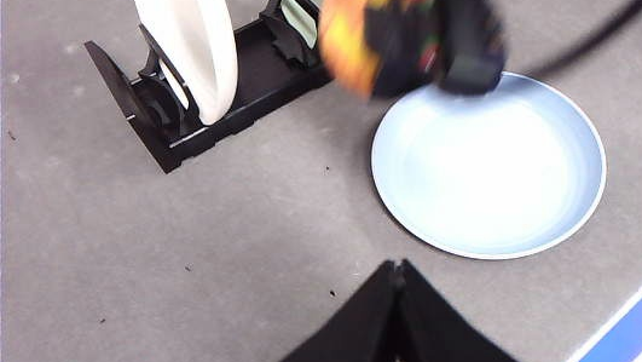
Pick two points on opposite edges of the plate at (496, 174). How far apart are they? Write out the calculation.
True size ~ 19.8 cm
Edges: (376, 187), (602, 150)
Size in pixels = sqrt((602 - 376)**2 + (187 - 150)**2) = 229 px
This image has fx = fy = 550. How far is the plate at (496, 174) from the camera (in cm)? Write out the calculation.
Depth = focal length * true size / size in pixels = 550 * 19.8 / 229 = 47.6 cm
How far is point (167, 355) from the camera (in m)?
0.417
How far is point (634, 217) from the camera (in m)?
0.454
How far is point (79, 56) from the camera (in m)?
0.611
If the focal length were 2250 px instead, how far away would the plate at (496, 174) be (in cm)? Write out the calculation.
Depth = focal length * true size / size in pixels = 2250 * 19.8 / 229 = 194.5 cm
